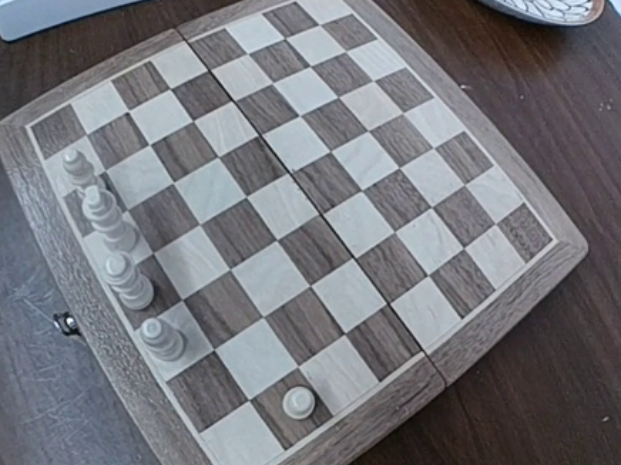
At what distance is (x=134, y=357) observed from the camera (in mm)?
226

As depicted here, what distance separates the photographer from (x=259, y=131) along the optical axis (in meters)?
0.283

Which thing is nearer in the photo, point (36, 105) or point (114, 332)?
point (114, 332)

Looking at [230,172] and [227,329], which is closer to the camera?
[227,329]

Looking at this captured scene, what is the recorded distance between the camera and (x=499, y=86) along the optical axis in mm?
360

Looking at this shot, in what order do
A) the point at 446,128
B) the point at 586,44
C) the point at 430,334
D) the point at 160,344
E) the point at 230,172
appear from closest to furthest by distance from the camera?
the point at 160,344 < the point at 430,334 < the point at 230,172 < the point at 446,128 < the point at 586,44

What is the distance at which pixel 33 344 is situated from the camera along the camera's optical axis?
9.53 inches

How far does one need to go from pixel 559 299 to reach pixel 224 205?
0.224 metres

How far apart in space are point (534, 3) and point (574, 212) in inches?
8.88

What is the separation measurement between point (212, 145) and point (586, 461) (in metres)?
0.307

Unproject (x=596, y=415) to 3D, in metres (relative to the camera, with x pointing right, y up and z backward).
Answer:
(0.190, -0.119, -0.265)

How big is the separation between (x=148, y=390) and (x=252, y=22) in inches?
9.80

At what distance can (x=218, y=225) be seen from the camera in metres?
0.257

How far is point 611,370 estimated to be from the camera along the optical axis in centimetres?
27.9

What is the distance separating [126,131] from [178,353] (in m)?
0.137

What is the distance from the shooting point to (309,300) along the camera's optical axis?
24.7 cm

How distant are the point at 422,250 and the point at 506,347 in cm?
8.5

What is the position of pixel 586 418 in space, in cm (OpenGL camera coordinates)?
(18.1, -11.9, -26.4)

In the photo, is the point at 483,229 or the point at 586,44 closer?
the point at 483,229

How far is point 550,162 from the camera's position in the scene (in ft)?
1.106

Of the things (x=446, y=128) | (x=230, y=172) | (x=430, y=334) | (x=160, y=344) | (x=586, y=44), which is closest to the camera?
(x=160, y=344)

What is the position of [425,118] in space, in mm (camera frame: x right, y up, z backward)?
(74, 75, -304)

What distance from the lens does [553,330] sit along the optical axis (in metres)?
0.285
